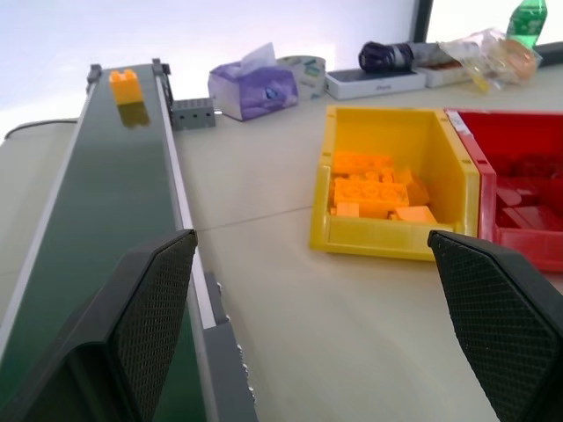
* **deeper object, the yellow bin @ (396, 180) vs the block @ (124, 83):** the block
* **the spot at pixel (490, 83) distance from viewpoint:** 588 mm
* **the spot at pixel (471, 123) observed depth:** 349 mm
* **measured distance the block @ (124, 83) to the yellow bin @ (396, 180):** 339 mm
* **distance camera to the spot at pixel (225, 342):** 147 mm
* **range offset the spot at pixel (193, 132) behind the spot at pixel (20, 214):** 162 mm
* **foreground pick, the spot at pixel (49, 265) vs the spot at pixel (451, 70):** the spot at pixel (49, 265)
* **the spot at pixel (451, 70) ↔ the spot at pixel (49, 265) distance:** 701 mm
